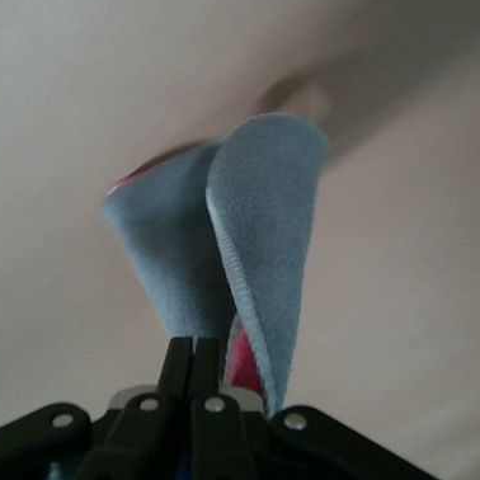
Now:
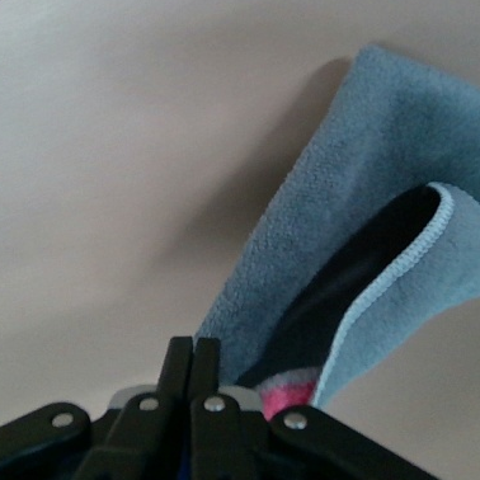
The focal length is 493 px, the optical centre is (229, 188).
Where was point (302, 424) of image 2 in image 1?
on the gripper
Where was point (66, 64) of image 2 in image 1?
out of view
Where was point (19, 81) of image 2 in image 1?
out of view
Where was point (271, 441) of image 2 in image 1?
on the gripper
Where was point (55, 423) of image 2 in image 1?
on the gripper
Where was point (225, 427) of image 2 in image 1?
on the gripper
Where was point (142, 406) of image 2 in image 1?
on the gripper
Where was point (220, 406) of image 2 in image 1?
on the gripper
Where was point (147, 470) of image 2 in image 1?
on the gripper
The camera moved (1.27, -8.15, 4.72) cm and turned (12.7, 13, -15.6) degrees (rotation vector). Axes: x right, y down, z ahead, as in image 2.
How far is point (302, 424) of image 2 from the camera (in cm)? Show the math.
Same point in image 1: it moves with the camera, so can't triangulate
Estimated depth ≈ 10.7 cm
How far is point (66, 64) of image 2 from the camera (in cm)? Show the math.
Same point in image 1: out of view, so can't triangulate
Estimated depth ≈ 20.4 cm
